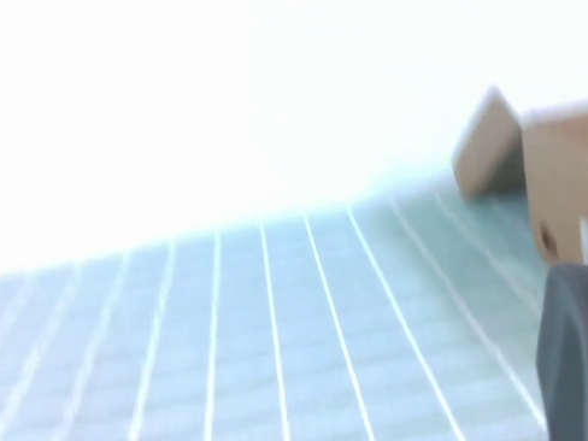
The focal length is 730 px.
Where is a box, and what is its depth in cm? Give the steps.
Position in the image: (487, 160)
Opposite edges: (482, 100), (490, 193)
Apparent span = √((490 − 482)² + (193 − 100)²) = 93 px
True span ≈ 9.1 cm
Depth = focal length × true span ÷ apparent span = 730 × 9.1 ÷ 93 = 71.4 cm
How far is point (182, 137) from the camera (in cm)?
66.3
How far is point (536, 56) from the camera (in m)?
0.687
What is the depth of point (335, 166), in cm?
69.2
